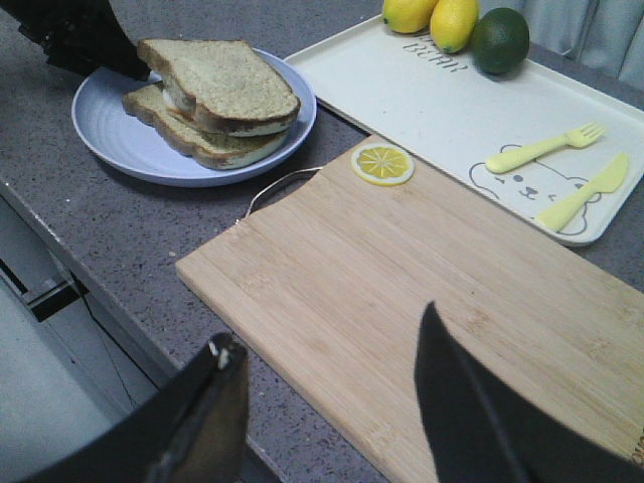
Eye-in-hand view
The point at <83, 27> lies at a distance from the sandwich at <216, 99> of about 14.9cm.
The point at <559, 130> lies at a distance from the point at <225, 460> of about 55.6cm.
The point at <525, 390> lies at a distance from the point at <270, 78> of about 34.3cm.
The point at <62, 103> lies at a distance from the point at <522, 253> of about 46.0cm.
